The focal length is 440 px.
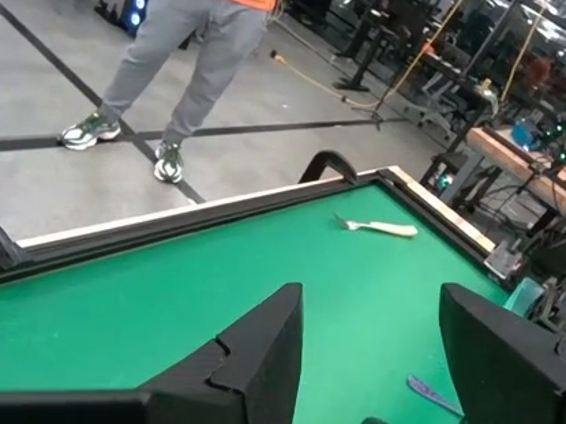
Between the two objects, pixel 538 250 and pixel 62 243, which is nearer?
pixel 62 243

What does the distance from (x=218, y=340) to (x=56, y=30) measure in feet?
10.515

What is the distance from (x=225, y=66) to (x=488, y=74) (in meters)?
3.179

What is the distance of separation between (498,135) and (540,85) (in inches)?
93.73

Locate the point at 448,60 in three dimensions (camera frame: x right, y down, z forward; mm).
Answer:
(1548, -1418, 4020)

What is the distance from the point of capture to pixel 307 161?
287.8cm

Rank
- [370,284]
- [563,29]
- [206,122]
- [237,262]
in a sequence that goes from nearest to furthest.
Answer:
[237,262], [370,284], [206,122], [563,29]

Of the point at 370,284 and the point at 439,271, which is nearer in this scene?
the point at 370,284

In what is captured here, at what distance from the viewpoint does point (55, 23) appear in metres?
2.860

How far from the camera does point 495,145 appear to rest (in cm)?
195.0

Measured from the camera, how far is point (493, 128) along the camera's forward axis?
2140mm

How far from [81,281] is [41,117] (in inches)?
74.97

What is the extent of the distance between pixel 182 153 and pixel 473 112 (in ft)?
11.110

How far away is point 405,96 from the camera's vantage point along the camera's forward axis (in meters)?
5.116

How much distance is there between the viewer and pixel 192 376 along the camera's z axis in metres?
0.063

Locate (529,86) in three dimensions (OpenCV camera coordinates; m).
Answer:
(2.313, -1.180, 3.926)

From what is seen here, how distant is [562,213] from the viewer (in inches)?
69.47

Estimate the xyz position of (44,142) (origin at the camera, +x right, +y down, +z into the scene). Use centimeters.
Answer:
(-97.5, -28.5, 194.0)

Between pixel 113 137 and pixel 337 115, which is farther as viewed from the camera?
pixel 337 115

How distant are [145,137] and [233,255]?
1.898 meters

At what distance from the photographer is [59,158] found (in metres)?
1.900

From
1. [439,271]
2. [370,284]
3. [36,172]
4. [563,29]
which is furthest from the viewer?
[563,29]

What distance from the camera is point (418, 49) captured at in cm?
395.8
